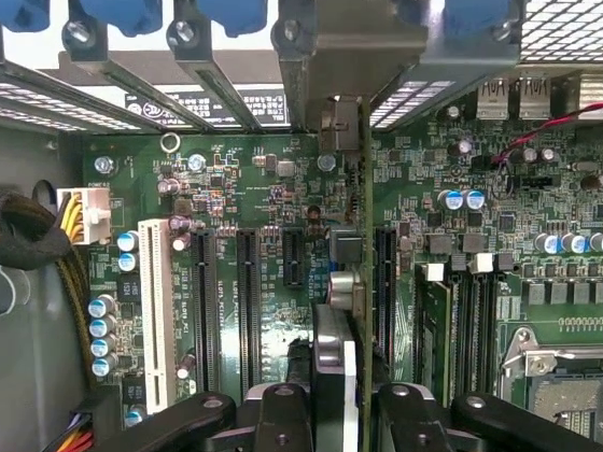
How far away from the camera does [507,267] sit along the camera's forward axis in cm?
17.6

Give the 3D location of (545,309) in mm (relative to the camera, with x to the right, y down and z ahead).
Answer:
(115, 39, 196)

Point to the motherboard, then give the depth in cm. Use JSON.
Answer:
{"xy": [233, 175], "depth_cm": 19.1}

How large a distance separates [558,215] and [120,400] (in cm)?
22.0

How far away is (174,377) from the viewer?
19.6 centimetres

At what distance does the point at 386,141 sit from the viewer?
0.190 m

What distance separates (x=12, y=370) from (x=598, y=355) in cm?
24.4

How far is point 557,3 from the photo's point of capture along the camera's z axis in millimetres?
101

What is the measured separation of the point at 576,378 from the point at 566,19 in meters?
0.164

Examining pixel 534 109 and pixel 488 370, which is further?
pixel 488 370

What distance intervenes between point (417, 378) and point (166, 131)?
0.161 meters

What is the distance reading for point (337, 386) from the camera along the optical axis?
0.112 m

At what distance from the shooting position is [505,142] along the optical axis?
0.621 feet

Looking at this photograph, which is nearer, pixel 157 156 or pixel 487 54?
pixel 487 54

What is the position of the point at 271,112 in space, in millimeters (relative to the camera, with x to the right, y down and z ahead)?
(-11, -41, 153)

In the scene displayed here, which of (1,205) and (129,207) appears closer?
(1,205)

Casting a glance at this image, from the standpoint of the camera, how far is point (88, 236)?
0.172m

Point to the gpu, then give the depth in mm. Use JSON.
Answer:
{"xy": [337, 358], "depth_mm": 119}

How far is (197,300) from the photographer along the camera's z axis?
19.4cm
